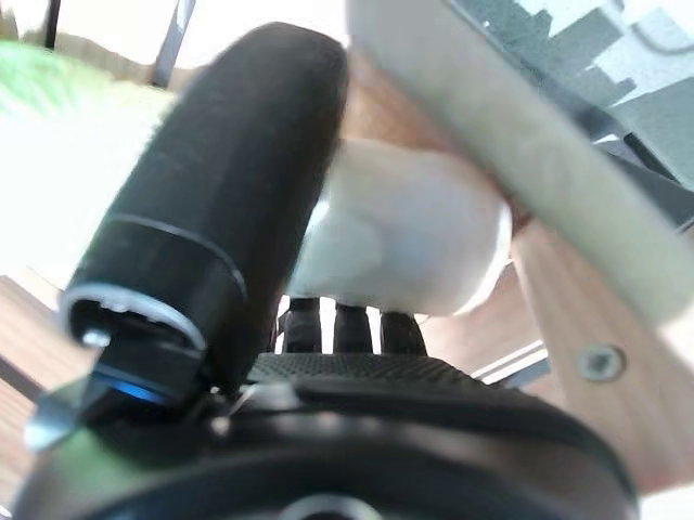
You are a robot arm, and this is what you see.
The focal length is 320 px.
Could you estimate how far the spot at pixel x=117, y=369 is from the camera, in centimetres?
4.7 centimeters
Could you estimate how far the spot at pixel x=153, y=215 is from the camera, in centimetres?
5.1 centimeters
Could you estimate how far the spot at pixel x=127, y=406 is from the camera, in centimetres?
4.7 centimeters
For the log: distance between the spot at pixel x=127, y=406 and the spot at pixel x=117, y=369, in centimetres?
0.6 centimeters
